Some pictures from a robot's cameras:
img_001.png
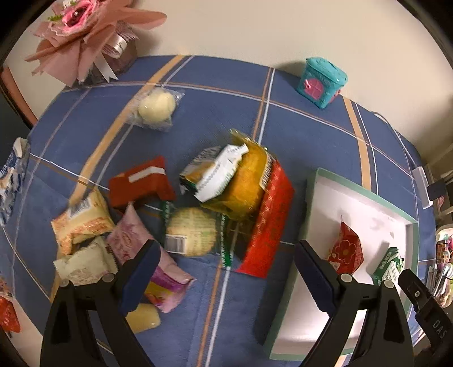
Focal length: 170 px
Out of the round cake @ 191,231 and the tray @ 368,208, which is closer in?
round cake

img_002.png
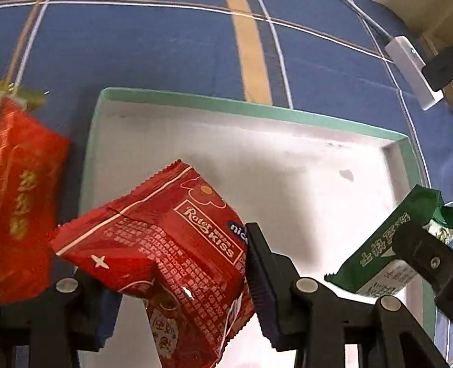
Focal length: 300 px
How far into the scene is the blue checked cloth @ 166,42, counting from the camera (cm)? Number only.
23

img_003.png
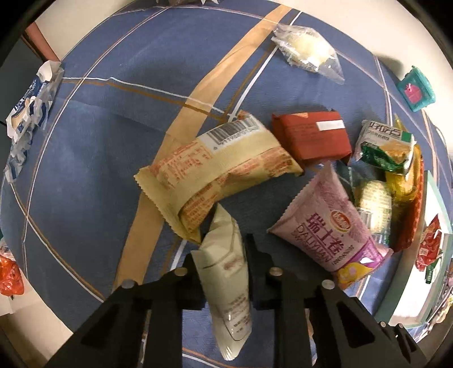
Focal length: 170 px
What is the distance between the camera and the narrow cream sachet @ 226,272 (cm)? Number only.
7

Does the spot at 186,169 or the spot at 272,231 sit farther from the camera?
spot at 272,231

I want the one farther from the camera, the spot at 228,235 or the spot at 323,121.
spot at 323,121

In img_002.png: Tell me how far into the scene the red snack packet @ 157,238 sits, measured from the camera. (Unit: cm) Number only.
8

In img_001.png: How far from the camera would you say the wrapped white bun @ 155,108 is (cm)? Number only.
21

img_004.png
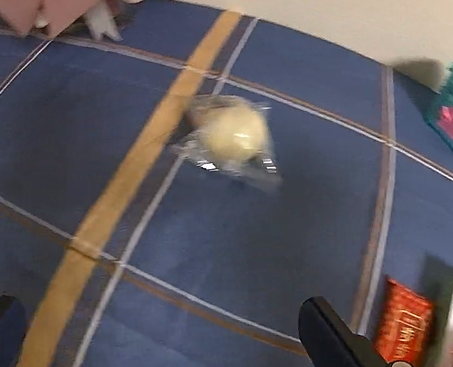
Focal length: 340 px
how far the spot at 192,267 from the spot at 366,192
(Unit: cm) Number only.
18

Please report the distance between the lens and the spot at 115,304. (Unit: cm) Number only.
22

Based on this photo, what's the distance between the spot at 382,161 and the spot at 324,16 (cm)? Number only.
22

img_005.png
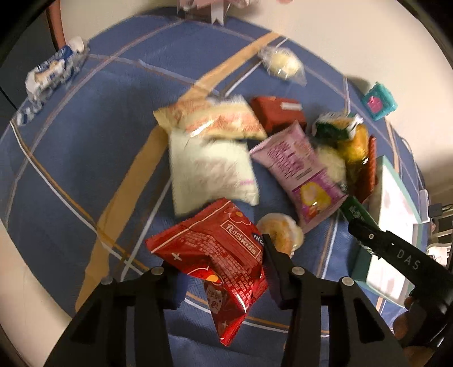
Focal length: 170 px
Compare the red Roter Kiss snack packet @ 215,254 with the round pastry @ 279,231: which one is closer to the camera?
red Roter Kiss snack packet

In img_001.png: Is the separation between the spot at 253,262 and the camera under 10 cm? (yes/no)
no

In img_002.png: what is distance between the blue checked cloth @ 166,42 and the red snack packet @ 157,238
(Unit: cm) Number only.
21

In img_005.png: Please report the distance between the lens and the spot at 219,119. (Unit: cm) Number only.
14

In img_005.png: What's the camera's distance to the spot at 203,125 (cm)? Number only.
14

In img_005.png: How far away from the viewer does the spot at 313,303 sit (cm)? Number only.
5

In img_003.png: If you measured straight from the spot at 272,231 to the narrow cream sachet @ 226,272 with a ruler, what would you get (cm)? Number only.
6

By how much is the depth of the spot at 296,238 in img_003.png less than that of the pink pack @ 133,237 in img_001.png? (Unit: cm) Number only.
3

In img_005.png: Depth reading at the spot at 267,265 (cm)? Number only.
9

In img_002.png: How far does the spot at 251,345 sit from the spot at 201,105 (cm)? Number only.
17

